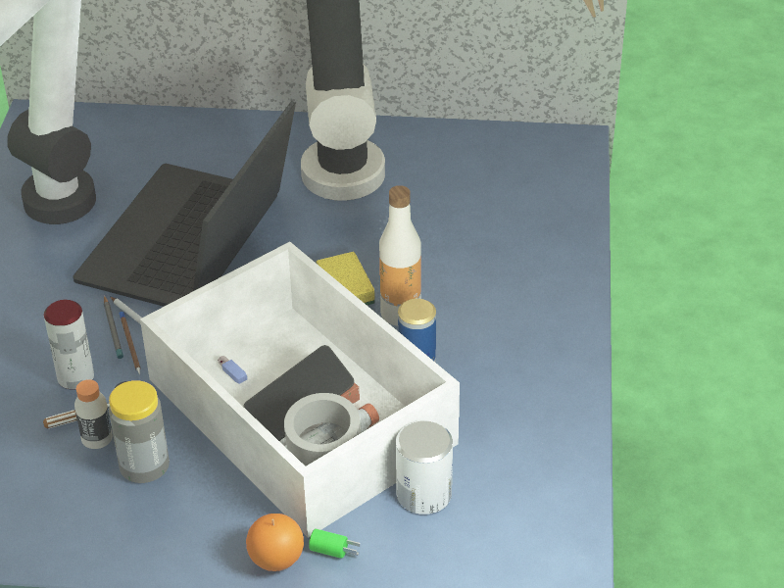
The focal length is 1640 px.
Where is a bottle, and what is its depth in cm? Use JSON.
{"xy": [399, 257], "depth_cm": 234.8}
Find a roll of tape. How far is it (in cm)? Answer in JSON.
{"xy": [316, 415], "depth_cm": 220.9}
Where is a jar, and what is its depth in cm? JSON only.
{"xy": [138, 431], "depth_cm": 214.0}
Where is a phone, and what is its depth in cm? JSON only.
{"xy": [298, 386], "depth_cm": 227.2}
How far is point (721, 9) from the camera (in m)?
4.450
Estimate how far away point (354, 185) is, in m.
2.640
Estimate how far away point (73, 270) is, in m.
2.540
